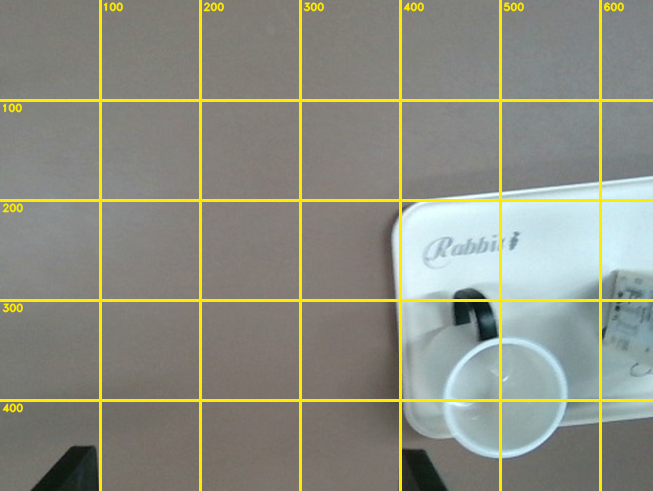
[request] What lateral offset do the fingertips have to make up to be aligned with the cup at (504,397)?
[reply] Relative to the jaws, the side-to-side position of the cup at (504,397) is 8.5 inches to the right.
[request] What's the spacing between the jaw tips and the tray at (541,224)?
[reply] The Euclidean distance from the gripper fingertips to the tray at (541,224) is 15.8 inches.
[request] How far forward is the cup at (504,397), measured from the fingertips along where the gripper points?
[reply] In the pointing direction, the distance still to close between the jaws and the cup at (504,397) is 11.9 inches.
